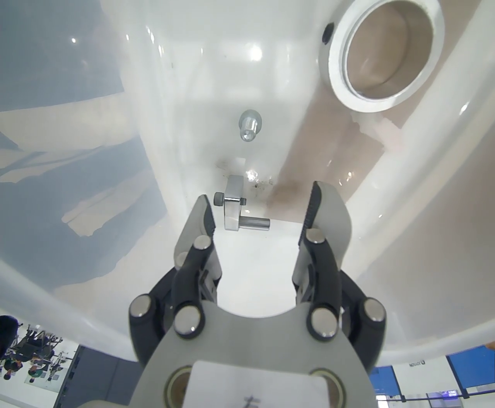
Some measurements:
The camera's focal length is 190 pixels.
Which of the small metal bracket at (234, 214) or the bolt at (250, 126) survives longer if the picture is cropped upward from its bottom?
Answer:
the bolt
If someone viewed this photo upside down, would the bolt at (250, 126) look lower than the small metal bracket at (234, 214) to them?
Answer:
yes
